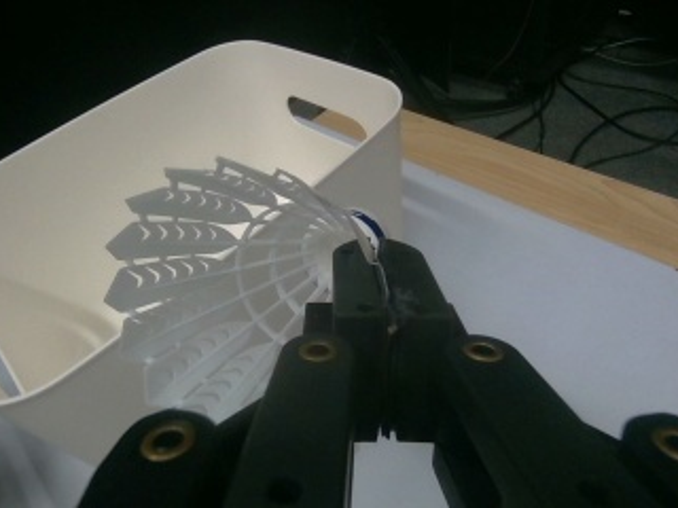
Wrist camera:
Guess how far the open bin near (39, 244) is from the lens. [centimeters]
31.1 cm
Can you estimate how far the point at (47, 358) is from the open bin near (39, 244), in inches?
3.1 in
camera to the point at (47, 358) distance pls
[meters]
0.296 m
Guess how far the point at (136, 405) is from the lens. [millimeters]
202 mm
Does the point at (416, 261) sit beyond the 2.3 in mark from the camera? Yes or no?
yes
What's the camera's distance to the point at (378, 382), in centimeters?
8.2 cm
